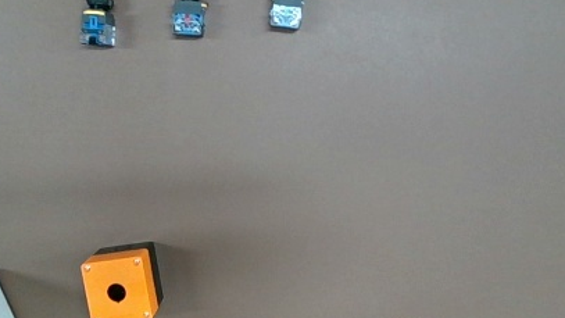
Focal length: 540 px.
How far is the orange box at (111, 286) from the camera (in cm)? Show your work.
Real size ~ 8.3 cm
Edges: (85, 291), (158, 280)
Apparent size = sqrt((158 - 85)**2 + (291 - 280)**2) = 74 px
Depth = focal length * real size / apparent size = 540 * 8.3 / 74 = 60.6 cm
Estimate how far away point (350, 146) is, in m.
0.659
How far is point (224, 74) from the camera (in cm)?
65.4
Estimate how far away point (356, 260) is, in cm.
67.3
